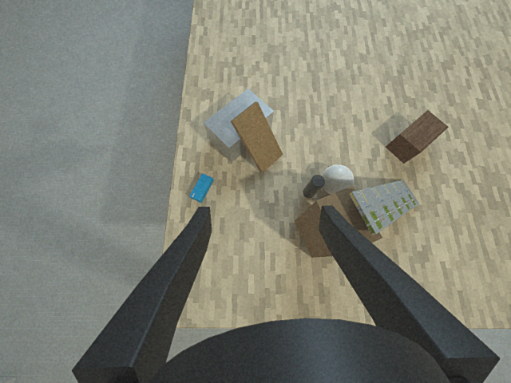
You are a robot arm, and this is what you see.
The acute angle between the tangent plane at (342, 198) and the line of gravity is 90°.
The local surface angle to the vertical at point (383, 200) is 50°.
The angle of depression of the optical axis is 73°.
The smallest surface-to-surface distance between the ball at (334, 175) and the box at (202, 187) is 20.3 centimetres.
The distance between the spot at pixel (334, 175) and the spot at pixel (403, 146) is 16.4 centimetres.
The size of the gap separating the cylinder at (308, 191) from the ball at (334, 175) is 1.0 centimetres.
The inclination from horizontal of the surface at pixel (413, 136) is 0°.
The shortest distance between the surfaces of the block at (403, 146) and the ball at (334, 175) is 11.9 centimetres.
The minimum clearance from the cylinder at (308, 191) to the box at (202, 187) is 17.4 centimetres.
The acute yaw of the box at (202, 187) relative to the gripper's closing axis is 65°.
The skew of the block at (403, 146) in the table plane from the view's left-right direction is 40°.
